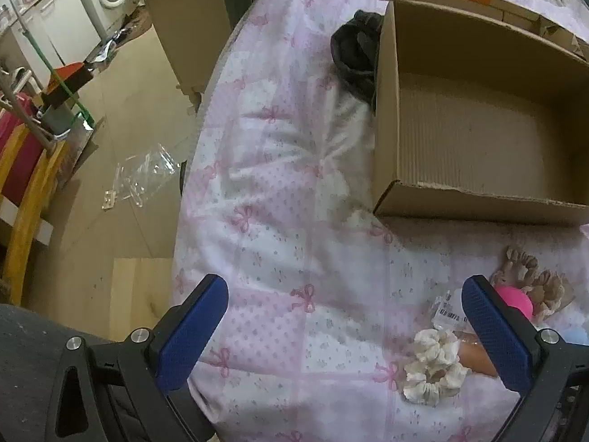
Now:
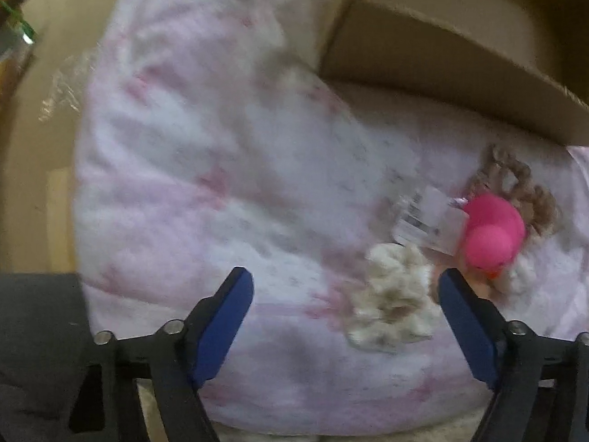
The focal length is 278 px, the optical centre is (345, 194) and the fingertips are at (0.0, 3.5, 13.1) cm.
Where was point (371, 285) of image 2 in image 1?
[418, 357]
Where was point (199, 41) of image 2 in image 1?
[283, 188]
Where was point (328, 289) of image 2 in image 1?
[388, 363]
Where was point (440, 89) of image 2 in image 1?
[460, 216]
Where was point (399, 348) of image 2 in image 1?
[439, 402]
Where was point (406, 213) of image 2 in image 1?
[441, 308]
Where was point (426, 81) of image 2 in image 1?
[449, 213]
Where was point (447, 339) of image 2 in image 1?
[477, 395]
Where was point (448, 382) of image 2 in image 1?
[482, 430]
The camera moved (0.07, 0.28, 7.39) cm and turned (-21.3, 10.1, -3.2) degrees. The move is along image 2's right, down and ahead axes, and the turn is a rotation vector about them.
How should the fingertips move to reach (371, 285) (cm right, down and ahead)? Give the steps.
Same point in image 1: (418, 357)
Lens distortion: too large to triangulate
Depth ~ 13.2 cm
Right of the camera ~ 1.3 cm
Down from the camera ~ 4.5 cm
Offset = (right, down, depth) - fingertips = (1.3, 4.5, 13.2) - (0.0, 3.5, 13.1) = (1.3, 1.0, 0.1) cm
Between the fingers? yes
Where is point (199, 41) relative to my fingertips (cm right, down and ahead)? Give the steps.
Same point in image 1: (283, 188)
Lens distortion: too large to triangulate
Depth ~ 14.0 cm
Right of the camera ~ -9.4 cm
Down from the camera ~ -9.8 cm
Offset = (right, down, depth) - fingertips = (-9.4, -9.8, 14.0) - (0.0, 3.5, 13.1) = (-9.4, -13.3, 0.9) cm
Between the fingers? no
